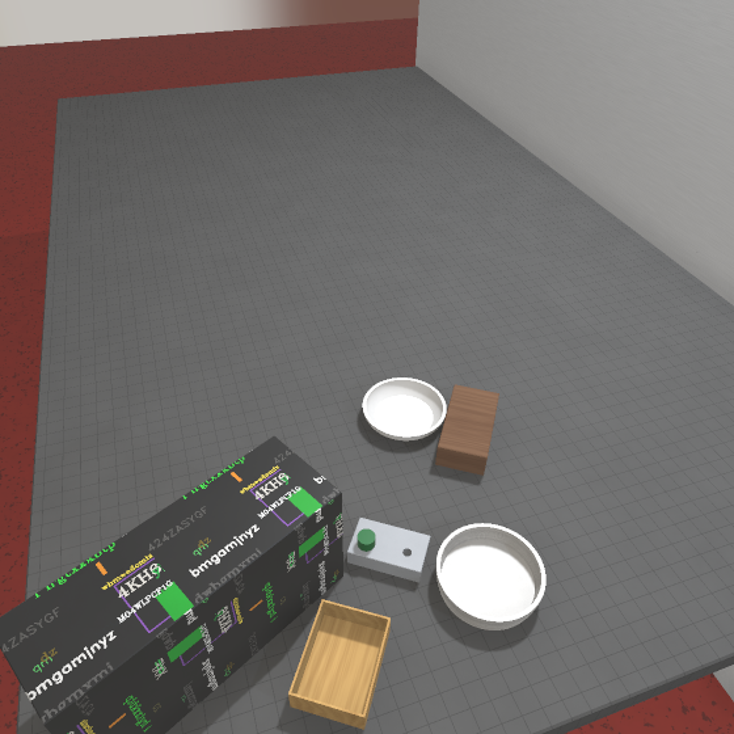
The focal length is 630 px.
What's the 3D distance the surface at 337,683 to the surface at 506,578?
175 millimetres
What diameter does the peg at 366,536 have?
17 millimetres
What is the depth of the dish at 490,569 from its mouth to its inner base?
18 millimetres
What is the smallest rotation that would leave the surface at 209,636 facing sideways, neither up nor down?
0 deg
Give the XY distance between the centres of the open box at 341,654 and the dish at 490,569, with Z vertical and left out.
150 millimetres
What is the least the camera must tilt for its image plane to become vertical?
41 deg
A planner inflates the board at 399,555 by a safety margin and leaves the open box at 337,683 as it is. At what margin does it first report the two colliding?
52 millimetres
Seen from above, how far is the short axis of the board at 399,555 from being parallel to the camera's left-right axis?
74 deg
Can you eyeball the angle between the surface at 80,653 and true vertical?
90 deg
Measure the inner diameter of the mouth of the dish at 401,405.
88 millimetres
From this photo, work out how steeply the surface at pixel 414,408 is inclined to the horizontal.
0 deg
